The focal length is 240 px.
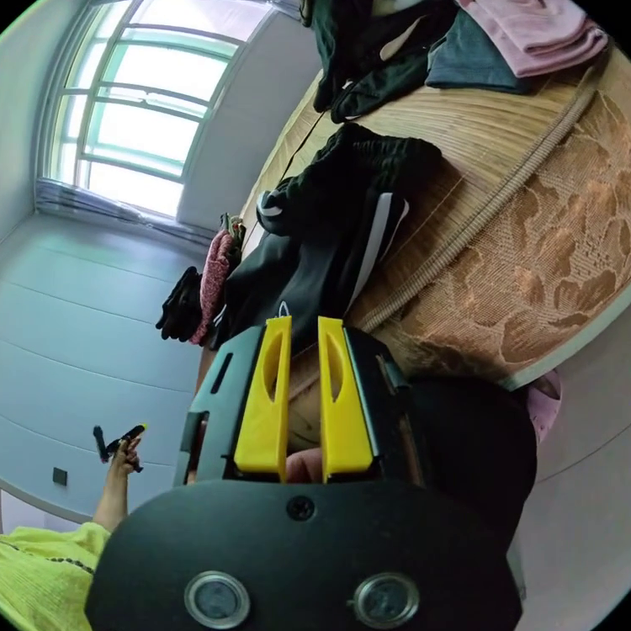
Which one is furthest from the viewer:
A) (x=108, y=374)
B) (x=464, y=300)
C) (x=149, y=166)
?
(x=149, y=166)

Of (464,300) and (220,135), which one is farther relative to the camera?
(220,135)

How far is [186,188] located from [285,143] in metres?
2.046

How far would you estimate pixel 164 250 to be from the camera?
3.001 m

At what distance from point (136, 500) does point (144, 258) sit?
115.91 inches

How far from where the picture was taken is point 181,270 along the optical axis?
9.715ft

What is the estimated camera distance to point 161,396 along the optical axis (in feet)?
6.318

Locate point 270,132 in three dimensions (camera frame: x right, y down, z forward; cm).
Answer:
(-48.1, -205.9, 217.5)

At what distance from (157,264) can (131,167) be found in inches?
57.39

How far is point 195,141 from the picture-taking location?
2119 mm

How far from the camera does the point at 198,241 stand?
3.145m

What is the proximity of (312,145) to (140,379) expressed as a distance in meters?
2.431

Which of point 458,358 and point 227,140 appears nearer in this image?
point 458,358

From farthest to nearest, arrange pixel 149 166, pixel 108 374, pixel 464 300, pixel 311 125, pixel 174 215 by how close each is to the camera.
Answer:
pixel 174 215, pixel 149 166, pixel 108 374, pixel 311 125, pixel 464 300

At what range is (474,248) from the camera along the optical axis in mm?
181

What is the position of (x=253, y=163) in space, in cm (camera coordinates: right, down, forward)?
(-71.8, -182.2, 244.3)

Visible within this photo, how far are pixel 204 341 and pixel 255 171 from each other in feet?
7.064

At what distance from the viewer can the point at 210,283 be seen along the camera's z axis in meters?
1.276

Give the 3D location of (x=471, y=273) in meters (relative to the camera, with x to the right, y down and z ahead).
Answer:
(0.143, -0.041, 0.188)

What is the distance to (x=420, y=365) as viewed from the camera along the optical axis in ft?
0.812

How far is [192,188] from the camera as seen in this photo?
2.576m

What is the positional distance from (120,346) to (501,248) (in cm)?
286.3

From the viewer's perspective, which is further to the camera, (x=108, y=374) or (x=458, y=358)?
(x=108, y=374)
